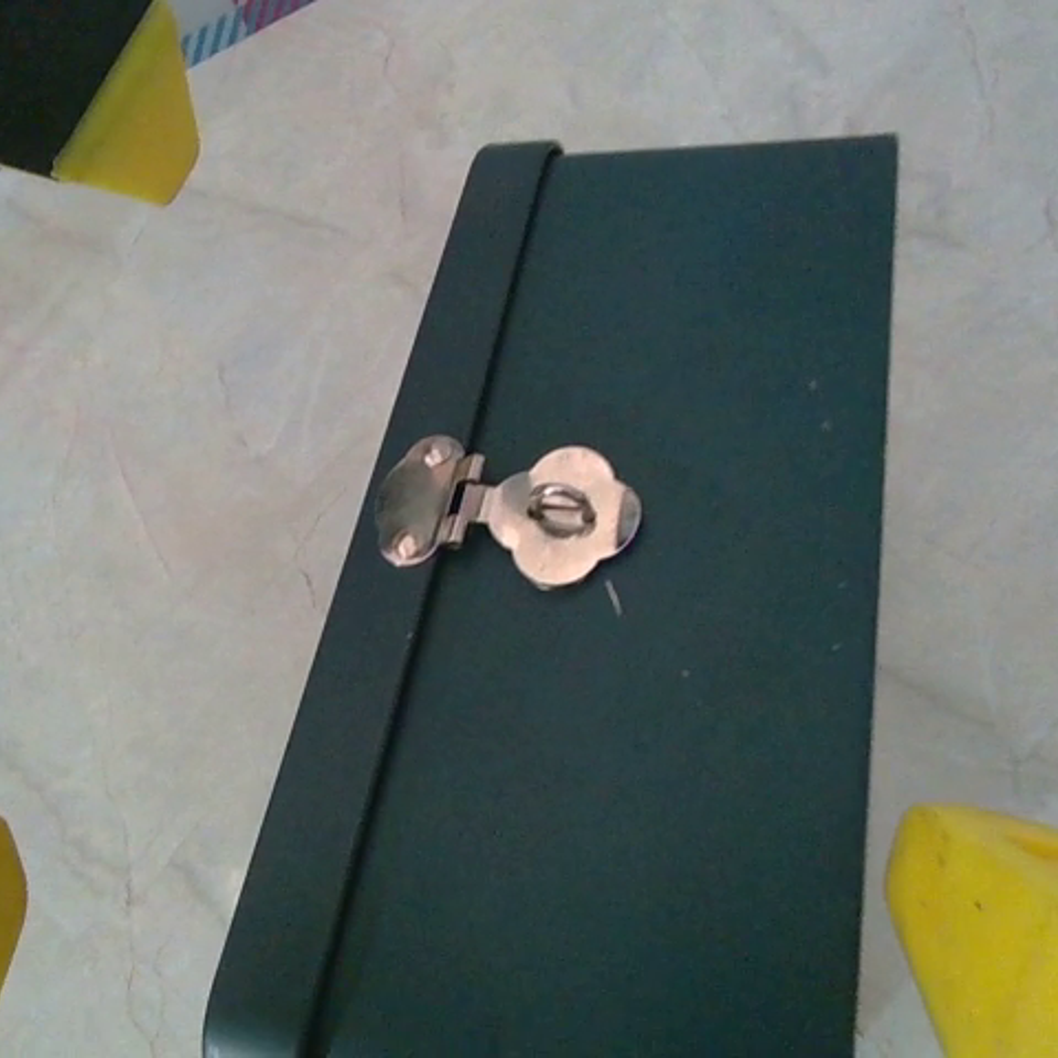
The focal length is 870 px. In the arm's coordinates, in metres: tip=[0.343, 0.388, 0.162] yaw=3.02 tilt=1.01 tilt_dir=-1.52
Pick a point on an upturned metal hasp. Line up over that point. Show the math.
Upturned metal hasp: pixel (512, 514)
Where the gripper would land: (493, 883)
Gap right in the image ≈ 0.006 m
Gap up in the image ≈ 0.051 m
Image right, in the arm's axes = (cos(yaw), sin(yaw)) = (cos(3.02), sin(3.02)) = (-0.993, 0.121)
Image up, in the arm's axes = (-sin(yaw), cos(yaw)) = (-0.121, -0.993)
Move = gap right × image right + gap up × image up = 0.006 × (-0.993, 0.121) + 0.051 × (-0.121, -0.993) = (-0.012, -0.050) m
Target = tip + move = (0.343, 0.388) + (-0.012, -0.050) = (0.331, 0.338) m
Distance to move = √((-0.012)² + (-0.050)²) = 0.051 m
Lined up to begin with (within 0.02 m)? 0.051 ≥ 0.02, so no
